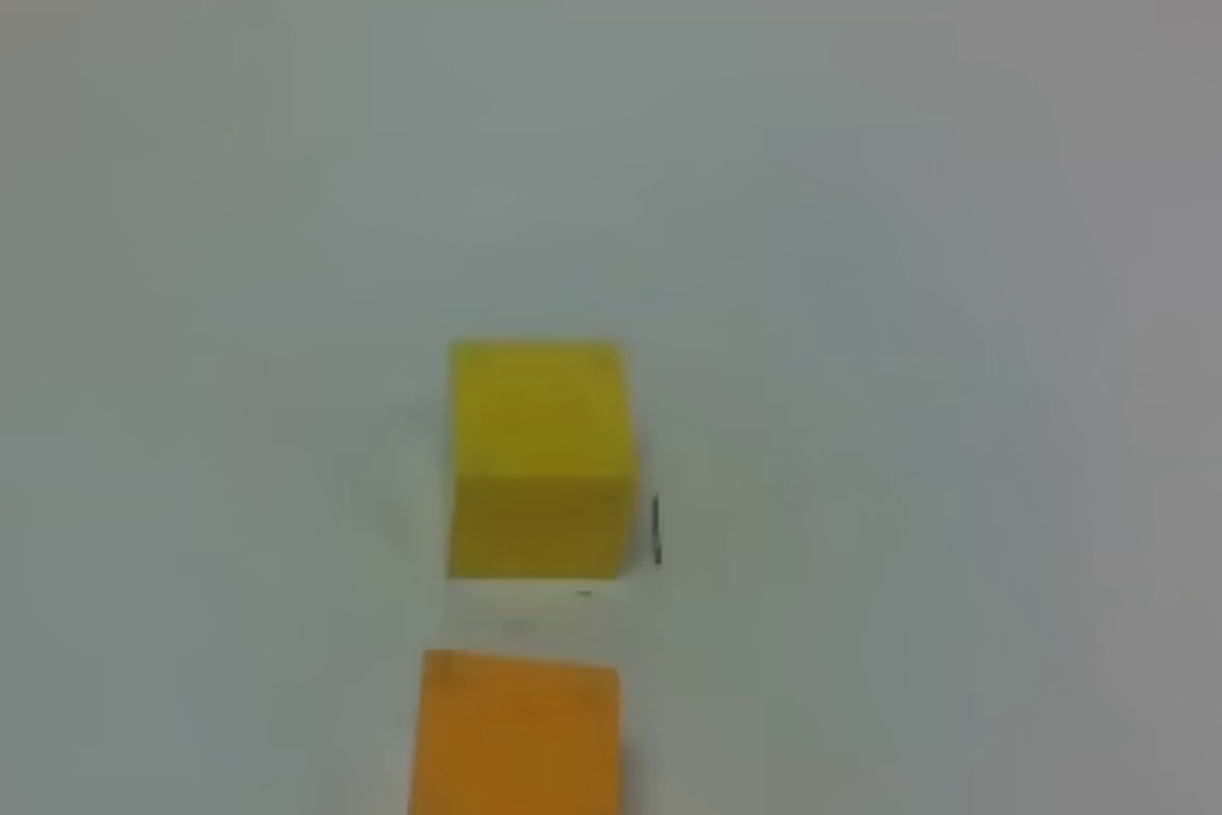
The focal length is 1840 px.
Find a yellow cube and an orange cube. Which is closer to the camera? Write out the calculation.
Yellow cube: pixel (540, 458), depth ≈ 40.3 cm
Orange cube: pixel (509, 788), depth ≈ 35.5 cm
Comparison: 35.5 < 40.3
Answer: orange cube
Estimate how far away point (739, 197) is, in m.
0.510
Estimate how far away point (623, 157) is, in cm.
52.1
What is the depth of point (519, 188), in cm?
51.3
